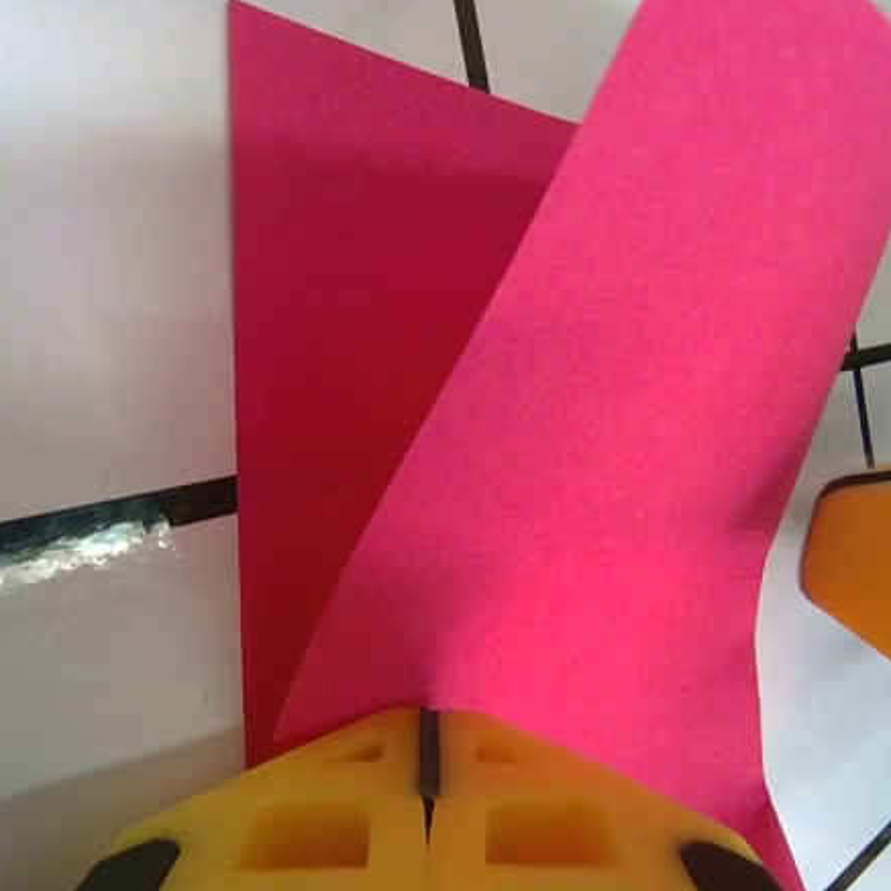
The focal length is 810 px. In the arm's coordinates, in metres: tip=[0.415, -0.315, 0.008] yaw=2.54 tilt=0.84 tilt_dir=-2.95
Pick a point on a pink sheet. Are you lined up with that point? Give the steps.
Pink sheet: pixel (512, 514)
Where the gripper would land if lowered vertically: (406, 743)
Gap right in the image ≈ 0.010 m
Gap up in the image ≈ 0.028 m
Image right, in the arm's axes = (cos(yaw), sin(yaw)) = (cos(2.54), sin(2.54)) = (-0.824, 0.566)
Image up, in the arm's axes = (-sin(yaw), cos(yaw)) = (-0.566, -0.824)
Move = gap right * image right + gap up * image up = 0.010 * (-0.824, 0.566) + 0.028 * (-0.566, -0.824) = (-0.024, -0.017) m
New position = tip + move = (0.415, -0.315) + (-0.024, -0.017) = (0.391, -0.332) m
Distance to move = sqrt((-0.024)^2 + (-0.017)^2) = 0.029 m
Lined up (within 0.02 m)? 0.029 >= 0.02, so no
